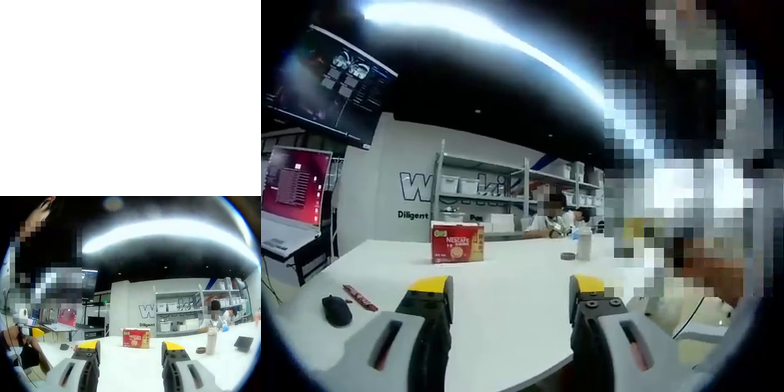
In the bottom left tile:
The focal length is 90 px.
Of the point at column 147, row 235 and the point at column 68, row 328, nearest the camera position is the point at column 68, row 328.
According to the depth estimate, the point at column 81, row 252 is one hundred seventy-four centimetres from the camera.
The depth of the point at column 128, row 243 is one hundred sixty-eight centimetres.
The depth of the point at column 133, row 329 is seventy-six centimetres.
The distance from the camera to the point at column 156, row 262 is two hundred twenty-seven centimetres.
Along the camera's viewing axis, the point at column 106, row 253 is one hundred ninety-three centimetres out.
